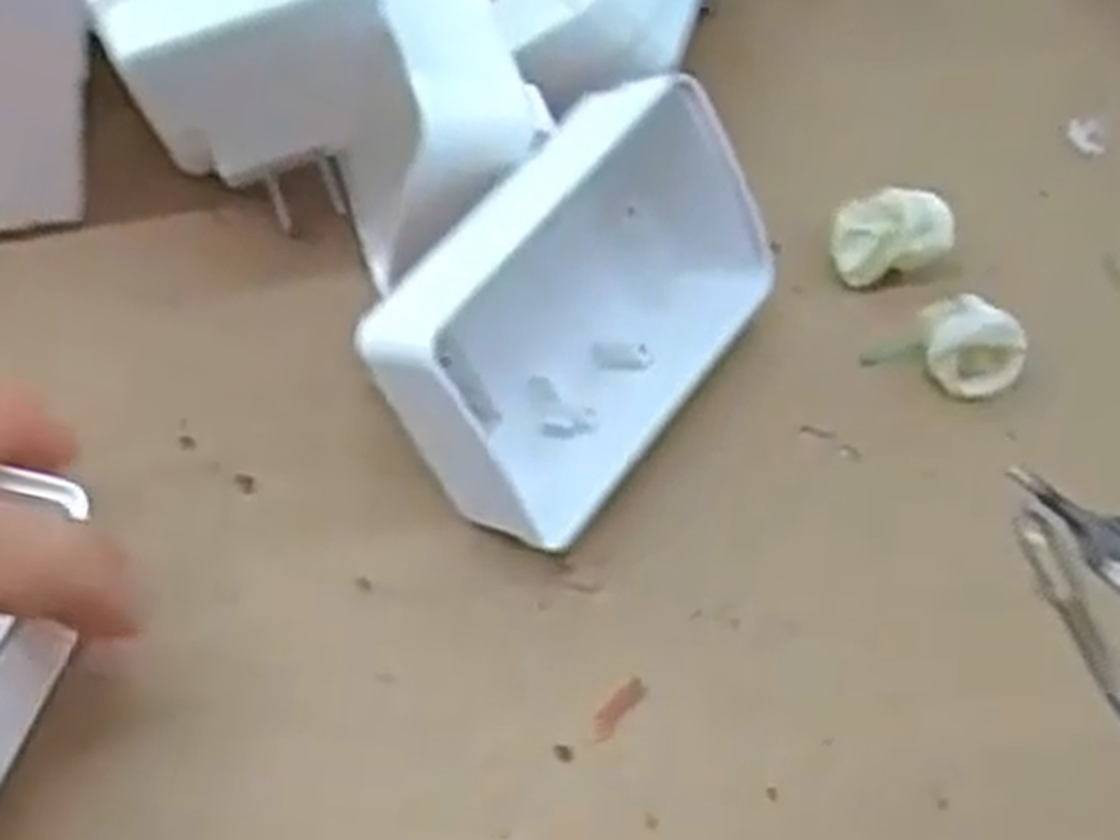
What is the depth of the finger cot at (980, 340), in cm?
31.8
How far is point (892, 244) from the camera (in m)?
0.325
